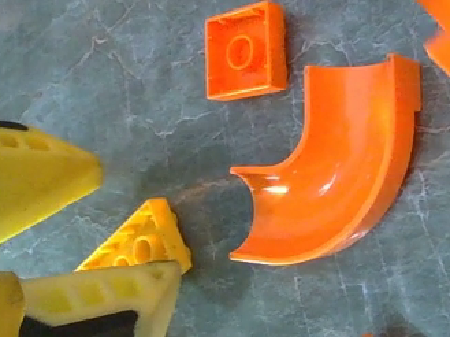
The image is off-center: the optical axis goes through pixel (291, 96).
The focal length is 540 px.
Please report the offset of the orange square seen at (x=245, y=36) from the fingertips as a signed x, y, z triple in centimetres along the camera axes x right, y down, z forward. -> (-1.7, -5.7, 10.4)
